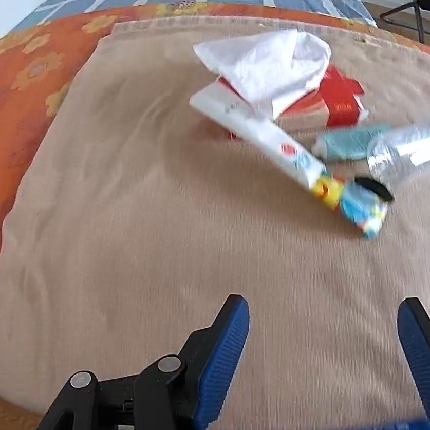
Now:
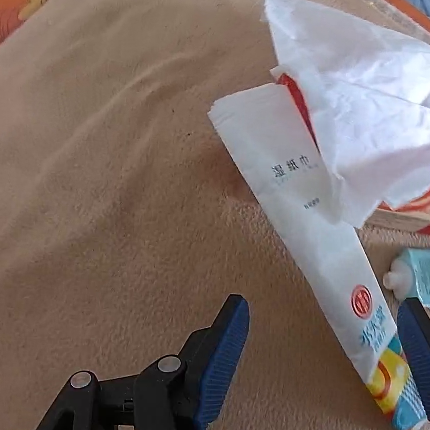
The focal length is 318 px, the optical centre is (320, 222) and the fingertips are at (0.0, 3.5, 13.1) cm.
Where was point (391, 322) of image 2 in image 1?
[317, 162]
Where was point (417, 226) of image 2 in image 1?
[322, 122]
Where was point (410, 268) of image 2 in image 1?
[324, 141]
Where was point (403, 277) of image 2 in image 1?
[320, 146]
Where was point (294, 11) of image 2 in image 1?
[210, 48]
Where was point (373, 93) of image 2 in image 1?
[258, 64]
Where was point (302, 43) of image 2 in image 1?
[218, 59]
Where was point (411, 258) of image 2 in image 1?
[323, 136]
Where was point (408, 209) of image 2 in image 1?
[298, 107]
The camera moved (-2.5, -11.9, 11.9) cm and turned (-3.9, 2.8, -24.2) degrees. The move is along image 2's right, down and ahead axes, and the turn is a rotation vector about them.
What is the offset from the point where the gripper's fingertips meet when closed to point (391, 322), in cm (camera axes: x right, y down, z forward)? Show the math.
Same point in image 1: (317, 162)
Lens distortion: small
With the camera's turn undone = (317, 162) rotated by (3.9, -2.8, 24.2) degrees = (332, 141)
Disparity in y = 141 - 322 = -181 px
Pixels from centre = 141 - 222 = -81 px
Depth = (focal length × move down - pixels from centre × move ahead) / disparity = (318 × (-11.9) - (-81) × 11.9) / (-181) = (-3784.2 - (-963.9)) / (-181) = -2820.3 / (-181) = 15.6 cm
Right of the camera ≈ 3.7 cm
Down from the camera ≈ 5.2 cm
From the fingertips = (right, down, depth) - fingertips = (3.7, 5.2, 15.6) - (0.0, 3.5, 13.1) = (3.7, 1.7, 2.5) cm
Between the fingers? no
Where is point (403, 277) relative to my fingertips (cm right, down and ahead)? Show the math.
Same point in image 1: (320, 146)
Lens distortion: small
With the camera's turn undone = (320, 146) rotated by (3.9, -2.8, 24.2) degrees = (341, 127)
Disparity in y = 127 - 277 = -150 px
Pixels from centre = 127 - 222 = -95 px
Depth = (focal length × move down - pixels from centre × move ahead) / disparity = (318 × (-11.9) - (-95) × 11.9) / (-150) = (-3784.2 - (-1130.5)) / (-150) = -2653.7 / (-150) = 17.7 cm
Right of the camera ≈ 4.7 cm
Down from the camera ≈ 3.2 cm
From the fingertips = (right, down, depth) - fingertips = (4.7, 3.2, 17.7) - (0.0, 3.5, 13.1) = (4.7, -0.3, 4.6) cm
Between the fingers? no
